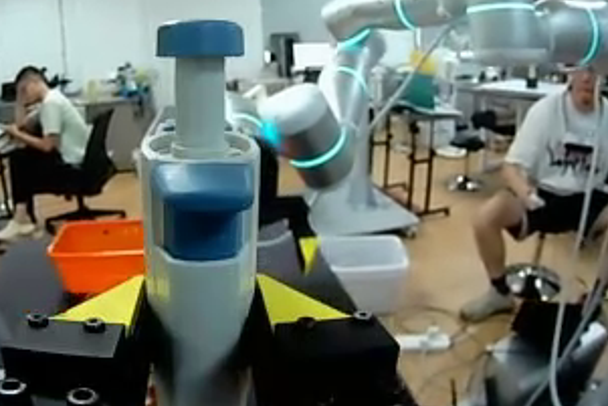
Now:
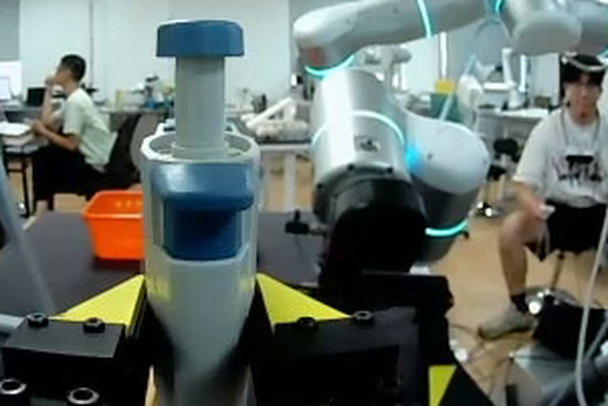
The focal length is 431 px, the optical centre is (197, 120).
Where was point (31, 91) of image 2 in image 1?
[5, 87]
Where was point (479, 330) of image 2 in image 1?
[461, 313]
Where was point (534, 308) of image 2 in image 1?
[516, 287]
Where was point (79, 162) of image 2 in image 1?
[57, 162]
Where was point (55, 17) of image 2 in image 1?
[24, 9]
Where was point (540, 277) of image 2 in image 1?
[521, 255]
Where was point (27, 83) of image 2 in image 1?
[0, 79]
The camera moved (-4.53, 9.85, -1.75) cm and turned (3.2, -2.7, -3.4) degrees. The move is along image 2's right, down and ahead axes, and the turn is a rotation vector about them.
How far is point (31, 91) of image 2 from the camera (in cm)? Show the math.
Same point in image 1: (5, 87)
Lens distortion: too large to triangulate
Depth ≈ 539.5 cm
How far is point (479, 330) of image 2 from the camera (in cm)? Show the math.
Same point in image 1: (461, 313)
Lens distortion: too large to triangulate
Depth ≈ 139.3 cm
